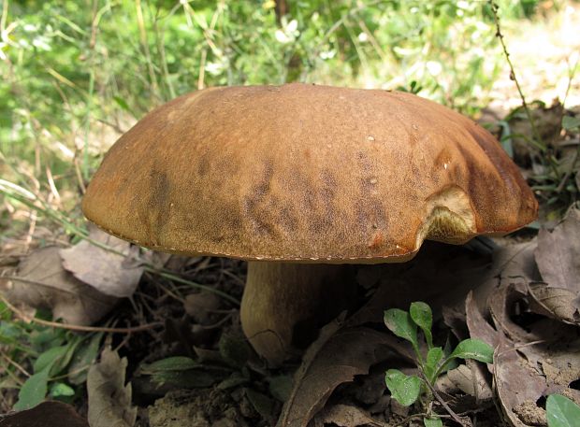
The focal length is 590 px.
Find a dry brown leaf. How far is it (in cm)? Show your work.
Position in the image: (104, 263)
Opposite edges: (62, 249), (138, 279)
Apparent span = sqrt((138 - 62)^2 + (279 - 249)^2) = 82 px
True span ≈ 3.5 cm
Distance = focal length * true span / apparent span = 590 * 3.5 / 82 = 25.2 cm
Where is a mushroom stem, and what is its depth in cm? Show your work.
Position in the image: (292, 304)
Opposite edges: (244, 333), (351, 268)
Apparent span = sqrt((351 - 244)^2 + (333 - 268)^2) = 125 px
True span ≈ 4.4 cm
Distance = focal length * true span / apparent span = 590 * 4.4 / 125 = 20.8 cm
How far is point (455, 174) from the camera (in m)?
0.166
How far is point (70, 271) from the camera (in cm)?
24.5
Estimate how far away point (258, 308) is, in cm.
21.2
